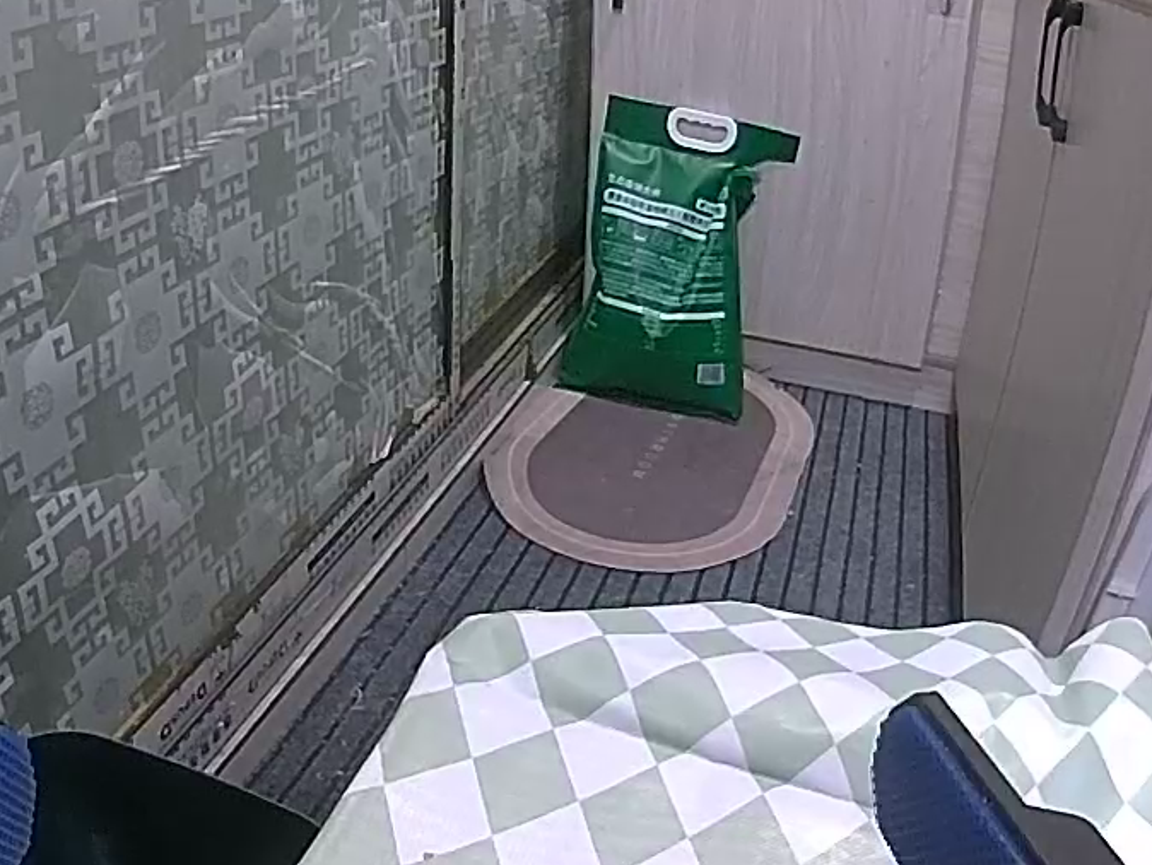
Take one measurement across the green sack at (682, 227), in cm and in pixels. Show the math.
Actual size ≈ 41.3 cm
Endpoints: (648, 402), (705, 114)
Size in pixels = √((705 − 648)² + (402 − 114)²) = 294 px
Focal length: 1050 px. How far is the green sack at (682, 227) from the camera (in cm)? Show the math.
Distance = focal length × actual size ÷ size in pixels = 1050 × 41.3 ÷ 294 = 147.5 cm
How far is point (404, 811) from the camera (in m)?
0.30
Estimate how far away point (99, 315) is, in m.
0.63
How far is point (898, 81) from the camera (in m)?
1.27
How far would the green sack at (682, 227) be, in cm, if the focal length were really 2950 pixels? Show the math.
Distance = focal length × actual size ÷ size in pixels = 2950 × 41.3 ÷ 294 = 414.4 cm
